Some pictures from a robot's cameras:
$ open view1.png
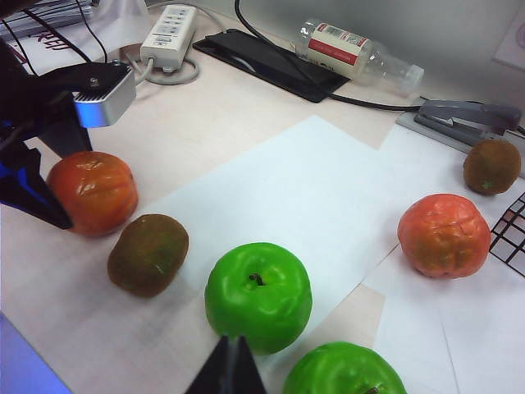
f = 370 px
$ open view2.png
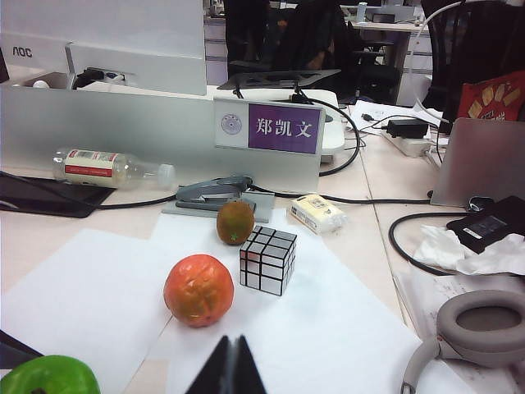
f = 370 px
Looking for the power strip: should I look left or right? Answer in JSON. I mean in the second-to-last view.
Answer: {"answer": "left"}
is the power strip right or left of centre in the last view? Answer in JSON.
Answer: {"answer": "right"}
